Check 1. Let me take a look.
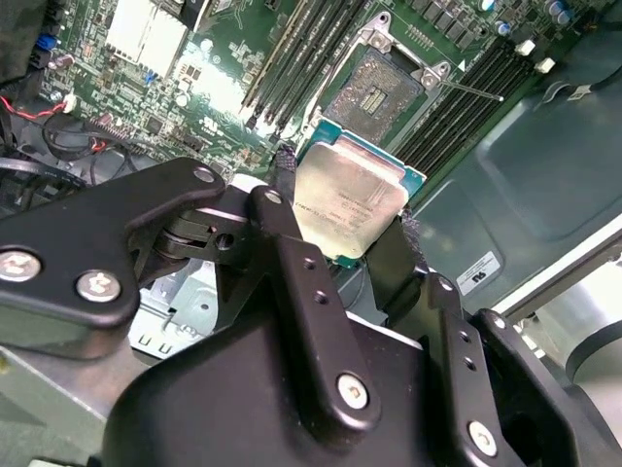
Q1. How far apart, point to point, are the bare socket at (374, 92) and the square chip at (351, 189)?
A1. Looks like 6.7 in.

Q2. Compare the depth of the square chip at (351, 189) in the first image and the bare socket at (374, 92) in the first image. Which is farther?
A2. Looks like the bare socket.

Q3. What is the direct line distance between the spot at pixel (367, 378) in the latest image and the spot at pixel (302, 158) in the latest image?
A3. Around 3.5 in.

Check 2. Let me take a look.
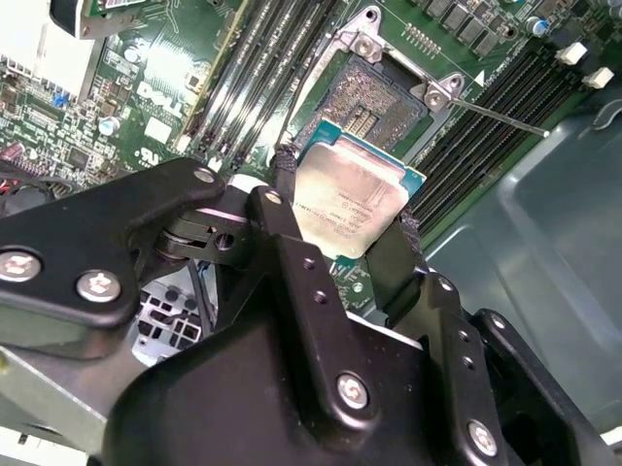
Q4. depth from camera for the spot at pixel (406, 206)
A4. It's 6.0 in away.

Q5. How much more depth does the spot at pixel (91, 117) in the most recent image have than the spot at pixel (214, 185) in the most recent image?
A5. Roughly 4.6 in.

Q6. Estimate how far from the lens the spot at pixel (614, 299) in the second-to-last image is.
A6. Approximately 12.9 in.

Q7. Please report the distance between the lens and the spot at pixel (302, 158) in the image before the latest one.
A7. About 5.4 in.

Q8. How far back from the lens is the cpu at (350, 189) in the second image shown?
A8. Roughly 5.6 in from the viewpoint.

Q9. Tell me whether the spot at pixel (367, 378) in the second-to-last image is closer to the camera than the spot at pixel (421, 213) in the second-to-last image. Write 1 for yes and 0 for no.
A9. 1

